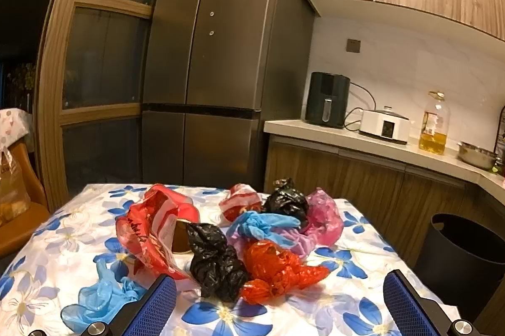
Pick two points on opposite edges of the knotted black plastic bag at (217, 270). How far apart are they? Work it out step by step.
Physical size: about 11.6 cm
Edges: (192, 223), (235, 303)
Size in the image = sqrt((235 - 192)^2 + (303 - 223)^2) = 91 px
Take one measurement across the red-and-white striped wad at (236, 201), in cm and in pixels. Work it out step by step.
Physical size: about 7.5 cm
Edges: (220, 208), (257, 194)
Size in the image = sqrt((257 - 220)^2 + (208 - 194)^2) = 40 px
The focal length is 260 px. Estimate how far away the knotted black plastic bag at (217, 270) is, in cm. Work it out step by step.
Distance from the camera = focal length * physical size / size in the image = 260 * 11.6 / 91 = 33.1 cm
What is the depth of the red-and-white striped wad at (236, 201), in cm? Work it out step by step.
Distance from the camera = focal length * physical size / size in the image = 260 * 7.5 / 40 = 48.8 cm
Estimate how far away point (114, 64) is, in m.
0.991
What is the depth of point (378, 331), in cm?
29.7
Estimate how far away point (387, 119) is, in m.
1.133
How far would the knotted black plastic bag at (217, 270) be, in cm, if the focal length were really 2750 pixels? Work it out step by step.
Distance from the camera = focal length * physical size / size in the image = 2750 * 11.6 / 91 = 350.5 cm
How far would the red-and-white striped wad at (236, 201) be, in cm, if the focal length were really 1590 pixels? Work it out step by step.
Distance from the camera = focal length * physical size / size in the image = 1590 * 7.5 / 40 = 298.1 cm
